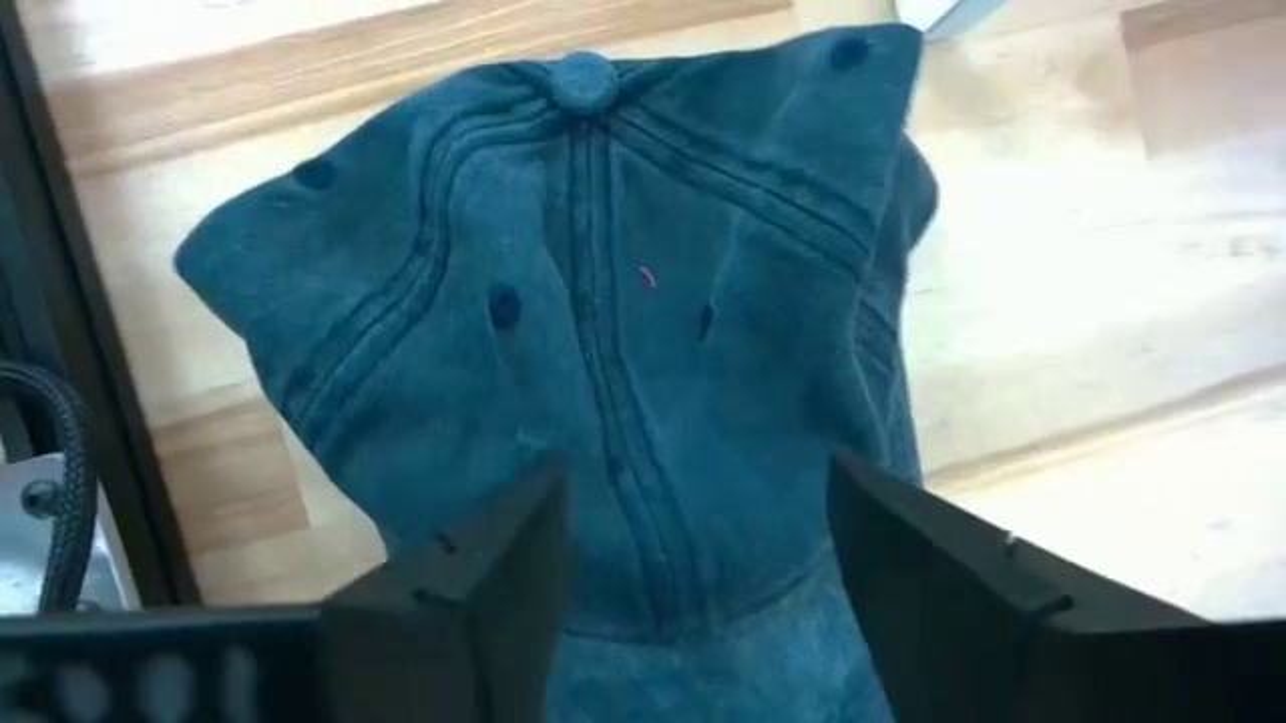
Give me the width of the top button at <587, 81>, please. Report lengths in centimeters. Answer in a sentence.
The top button at <587, 81> measures 1.7 cm across.
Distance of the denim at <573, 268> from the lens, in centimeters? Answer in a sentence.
Measured from the camera, the denim at <573, 268> is 16.1 cm away.
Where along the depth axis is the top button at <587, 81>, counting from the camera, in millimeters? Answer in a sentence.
The z-distance from the camera to the top button at <587, 81> is 168 mm.
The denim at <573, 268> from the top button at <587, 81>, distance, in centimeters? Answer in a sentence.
The segment joining the denim at <573, 268> and the top button at <587, 81> has a length of 5.0 cm.
